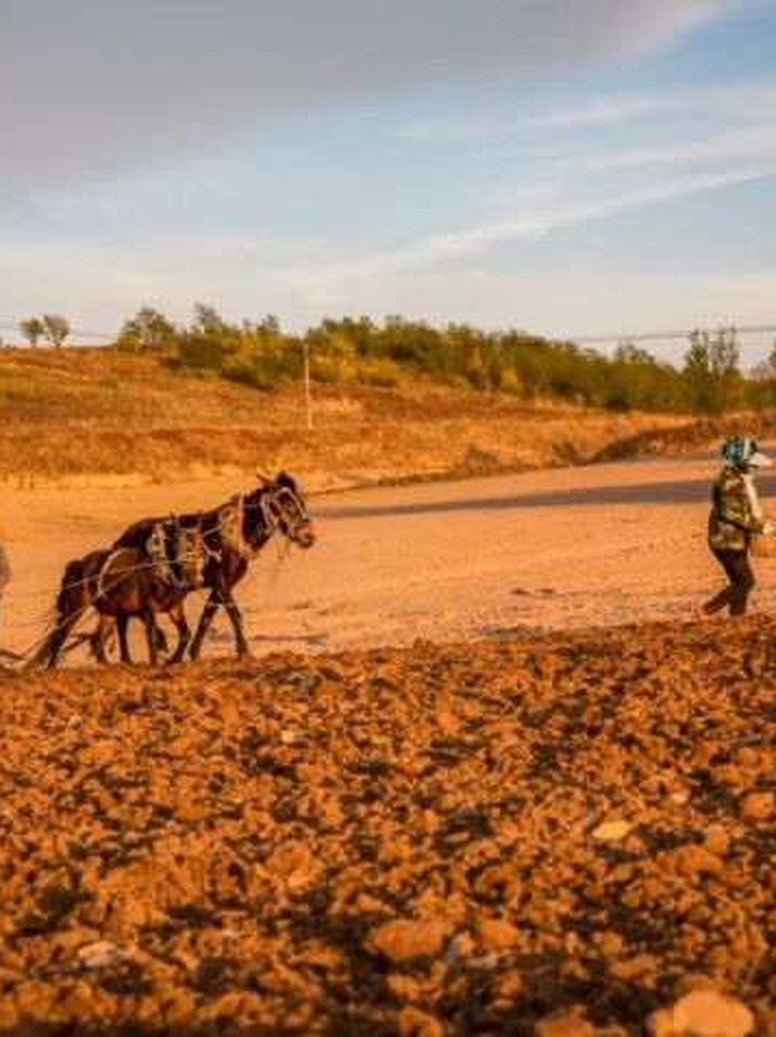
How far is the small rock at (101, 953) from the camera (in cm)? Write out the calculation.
Endpoints: (74, 962), (128, 952)
True size ~ 22.0 cm
Size in the image = sqrt((128 - 74)**2 + (962 - 952)**2) = 55 px
Focal length ~ 1530 px
Distance from the camera = focal length * true size / size in the image = 1530 * 22.0 / 55 = 612.0 cm
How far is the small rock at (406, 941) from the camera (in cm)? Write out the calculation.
Endpoints: (364, 941), (446, 941)
True size ~ 32.1 cm
Size in the image = 446 - 364 = 82 px
Distance from the camera = focal length * true size / size in the image = 1530 * 32.1 / 82 = 598.9 cm
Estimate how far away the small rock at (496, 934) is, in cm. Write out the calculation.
Endpoints: (474, 934), (518, 934)
True size ~ 17.6 cm
Size in the image = 518 - 474 = 44 px
Distance from the camera = focal length * true size / size in the image = 1530 * 17.6 / 44 = 612.0 cm
